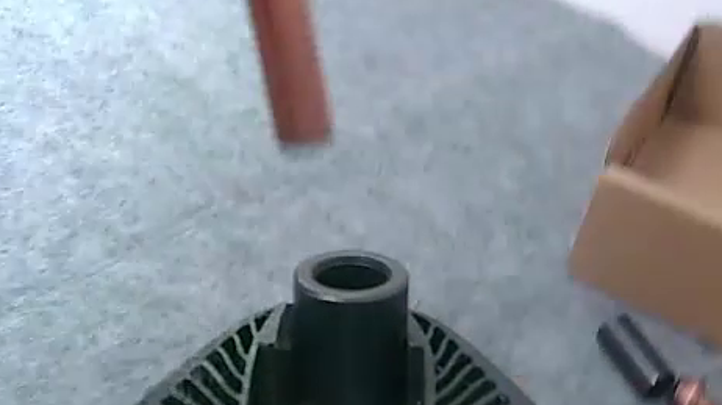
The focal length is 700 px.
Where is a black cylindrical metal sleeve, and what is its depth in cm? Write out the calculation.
Position in the image: (350, 294)
Opposite edges: (294, 369), (403, 369)
Span in the image = 403 − 294 = 109 px
Actual span ≈ 1.9 cm
Depth = focal length × actual span ÷ span in the image = 700 × 1.9 ÷ 109 = 12.2 cm
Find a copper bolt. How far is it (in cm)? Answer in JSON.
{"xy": [691, 402], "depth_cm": 29.4}
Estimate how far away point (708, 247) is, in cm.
30.2
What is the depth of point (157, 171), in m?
0.387
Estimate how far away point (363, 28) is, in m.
0.516
